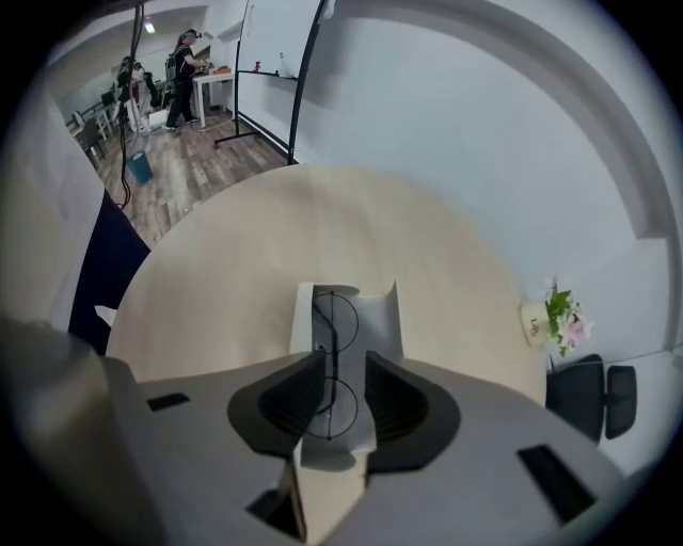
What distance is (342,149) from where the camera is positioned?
0.937 m

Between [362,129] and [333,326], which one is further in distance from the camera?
[362,129]

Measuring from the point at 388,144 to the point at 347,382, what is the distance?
1026mm

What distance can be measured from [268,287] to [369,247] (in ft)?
0.455

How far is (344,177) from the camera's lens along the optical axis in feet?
0.921

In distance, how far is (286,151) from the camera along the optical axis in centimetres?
130.2

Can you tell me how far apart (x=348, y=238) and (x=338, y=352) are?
0.464 feet

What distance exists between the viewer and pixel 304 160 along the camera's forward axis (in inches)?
48.91

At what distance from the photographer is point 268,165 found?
1225mm

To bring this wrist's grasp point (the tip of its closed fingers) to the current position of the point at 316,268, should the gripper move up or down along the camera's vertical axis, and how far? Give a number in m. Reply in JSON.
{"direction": "up", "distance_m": 0.059}

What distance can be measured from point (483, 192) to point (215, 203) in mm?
919

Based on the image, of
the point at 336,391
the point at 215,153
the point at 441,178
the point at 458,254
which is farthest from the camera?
the point at 215,153

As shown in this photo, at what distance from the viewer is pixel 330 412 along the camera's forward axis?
115 millimetres

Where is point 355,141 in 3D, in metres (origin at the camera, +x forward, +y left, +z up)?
(0.836, -0.073, 0.825)

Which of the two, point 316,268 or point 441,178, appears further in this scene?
point 441,178

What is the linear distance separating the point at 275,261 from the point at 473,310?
1.057 ft

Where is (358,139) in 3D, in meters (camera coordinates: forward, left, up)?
(0.816, -0.085, 0.825)

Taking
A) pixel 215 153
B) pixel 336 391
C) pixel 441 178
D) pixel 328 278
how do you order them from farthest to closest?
pixel 215 153 → pixel 441 178 → pixel 328 278 → pixel 336 391

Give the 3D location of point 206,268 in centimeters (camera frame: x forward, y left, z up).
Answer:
(13.8, 14.4, 0.5)

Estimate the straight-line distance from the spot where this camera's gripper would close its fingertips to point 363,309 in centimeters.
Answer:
7.3

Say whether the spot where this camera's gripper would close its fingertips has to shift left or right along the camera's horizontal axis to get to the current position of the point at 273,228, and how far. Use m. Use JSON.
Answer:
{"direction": "left", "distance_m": 0.079}

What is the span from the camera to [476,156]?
477mm

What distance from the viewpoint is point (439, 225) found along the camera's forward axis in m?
0.319

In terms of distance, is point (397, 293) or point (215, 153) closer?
point (397, 293)

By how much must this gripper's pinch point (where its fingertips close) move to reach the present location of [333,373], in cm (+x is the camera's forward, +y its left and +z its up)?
(2.6, 0.3, -3.9)

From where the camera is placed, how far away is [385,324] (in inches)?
6.77

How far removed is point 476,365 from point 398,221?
10.83 inches
